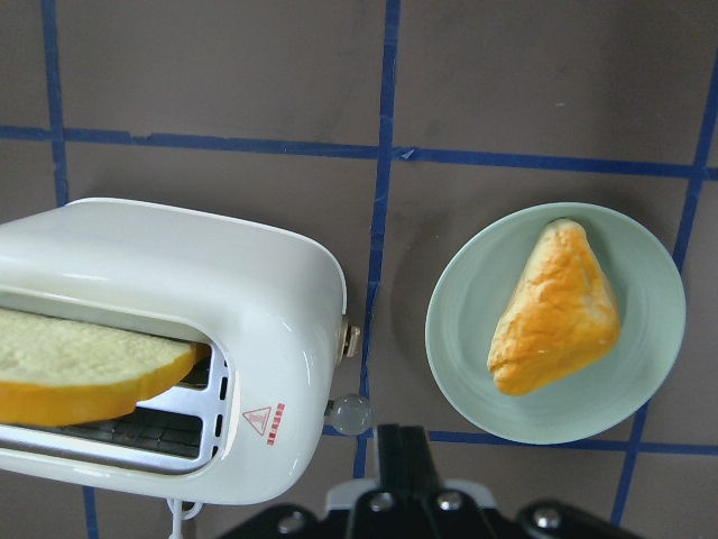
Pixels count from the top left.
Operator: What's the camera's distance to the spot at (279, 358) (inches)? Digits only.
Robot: 10.1
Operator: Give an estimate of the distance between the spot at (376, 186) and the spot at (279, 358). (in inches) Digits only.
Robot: 7.1
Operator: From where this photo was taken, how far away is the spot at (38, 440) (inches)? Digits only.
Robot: 10.8
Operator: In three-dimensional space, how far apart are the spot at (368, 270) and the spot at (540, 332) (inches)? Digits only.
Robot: 5.4
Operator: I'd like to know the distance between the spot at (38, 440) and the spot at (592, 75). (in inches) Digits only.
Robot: 16.5
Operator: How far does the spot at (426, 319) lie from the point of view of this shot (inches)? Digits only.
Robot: 15.5
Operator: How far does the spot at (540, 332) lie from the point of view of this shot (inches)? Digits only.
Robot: 14.7
